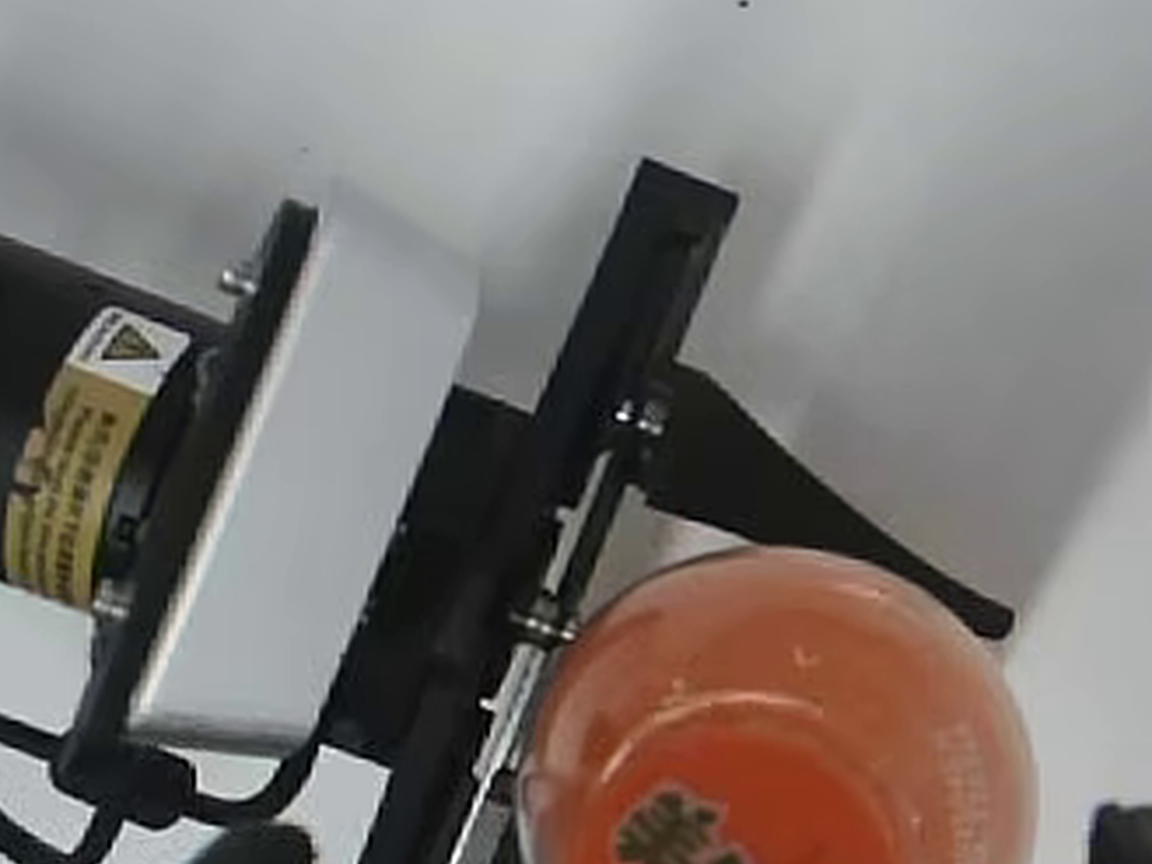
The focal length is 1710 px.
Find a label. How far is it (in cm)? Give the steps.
Pixel: (124, 355)
Edges: (32, 588), (138, 317)
Apparent size = sqrt((138 - 32)**2 + (588 - 317)**2) = 291 px
True size ~ 4.7 cm
Depth = focal length * true size / apparent size = 1710 * 4.7 / 291 = 27.6 cm
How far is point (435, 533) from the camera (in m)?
0.266
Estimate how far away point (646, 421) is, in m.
0.286
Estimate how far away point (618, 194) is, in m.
0.375
